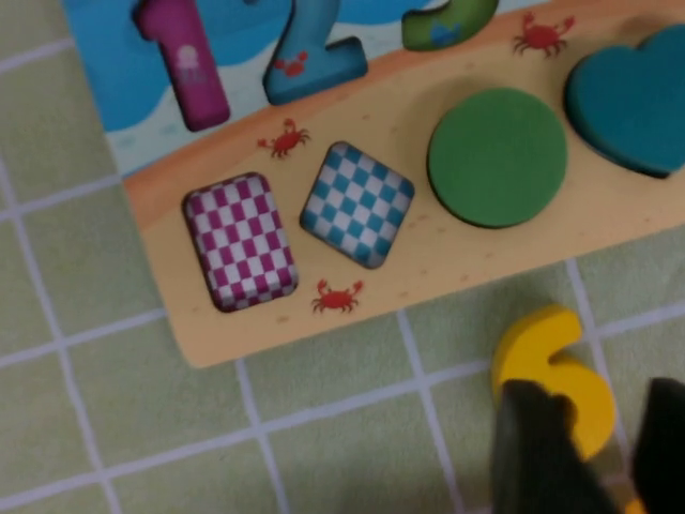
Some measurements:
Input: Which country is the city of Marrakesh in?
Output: Marrakesh is in Morocco.
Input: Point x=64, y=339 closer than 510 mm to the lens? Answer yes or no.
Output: Yes.
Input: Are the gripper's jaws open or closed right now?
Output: Open
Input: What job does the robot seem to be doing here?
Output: Putting pieces into a puzzle
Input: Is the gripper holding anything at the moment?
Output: No, nothing clearly in its grip
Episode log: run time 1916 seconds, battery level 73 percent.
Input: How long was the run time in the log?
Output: 1916 seconds
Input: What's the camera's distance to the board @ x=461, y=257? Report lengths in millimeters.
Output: 202 mm.
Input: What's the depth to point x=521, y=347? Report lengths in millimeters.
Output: 196 mm.
